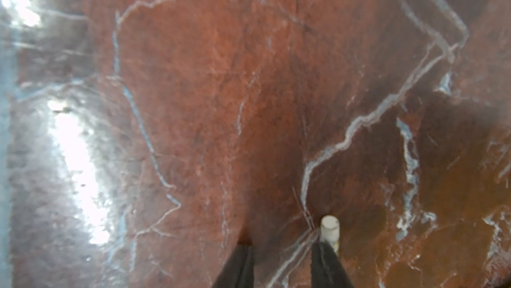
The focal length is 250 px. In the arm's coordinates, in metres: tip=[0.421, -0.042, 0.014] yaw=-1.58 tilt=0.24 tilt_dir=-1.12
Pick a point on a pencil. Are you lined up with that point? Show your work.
Pencil: pixel (329, 227)
Going straight down, the gripper lands at: (280, 247)
Gap right in the picture ≈ 0.019 m
Gap up in the picture ≈ 0.007 m
Picture right, in the arm's axes = (cos(yaw), sin(yaw)) = (cos(-1.58), sin(-1.58)) = (-0.009, -1.000)
Picture up, in the arm's axes = (-sin(yaw), cos(yaw)) = (1.000, -0.009)
Move = gap right × picture right + gap up × picture up = 0.019 × (-0.009, -1.000) + 0.007 × (1.000, -0.009) = (0.007, -0.019) m
New position = tip + move = (0.421, -0.042) + (0.007, -0.019) = (0.428, -0.061) m
Distance to move = √(0.007² + (-0.019)²) = 0.02025 m
Lined up (within 0.02 m)? 0.02025 ≥ 0.02, so no
